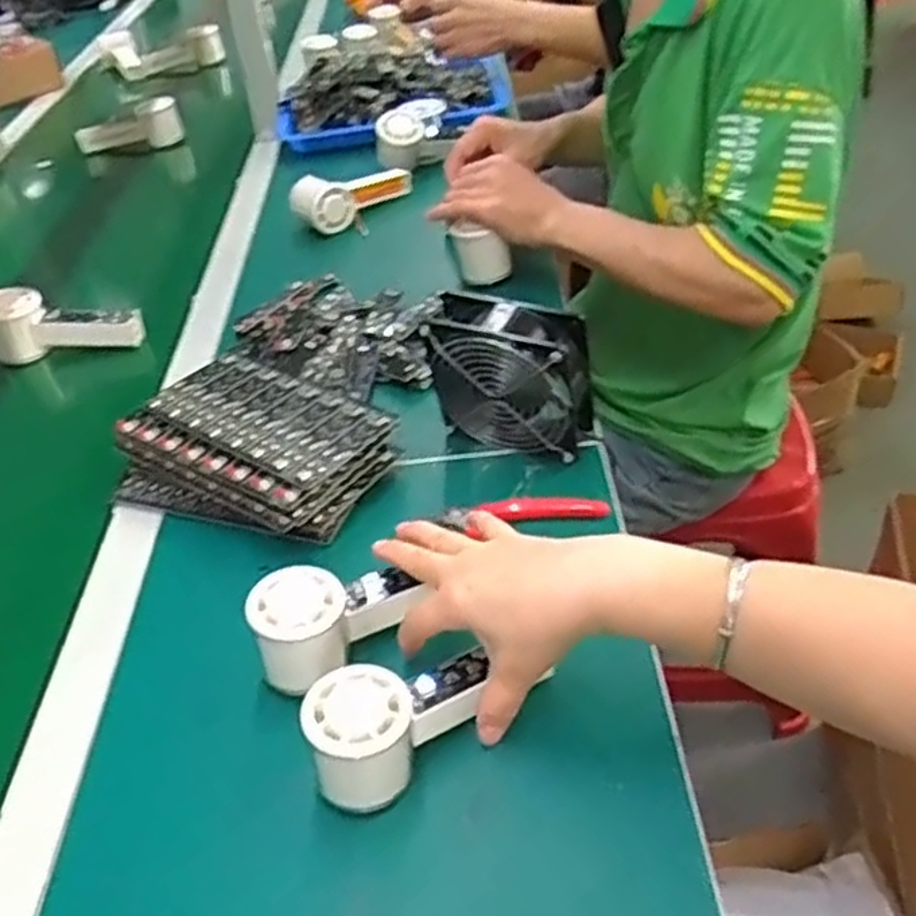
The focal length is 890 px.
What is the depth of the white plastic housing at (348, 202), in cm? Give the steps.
Opposite edges: (288, 198), (412, 188)
True span ≈ 14.9 cm
Apparent span = √((412 - 288)² + (198 - 188)²) = 124 px
Depth = focal length × true span / apparent span = 890 × 14.9 / 124 = 106.9 cm
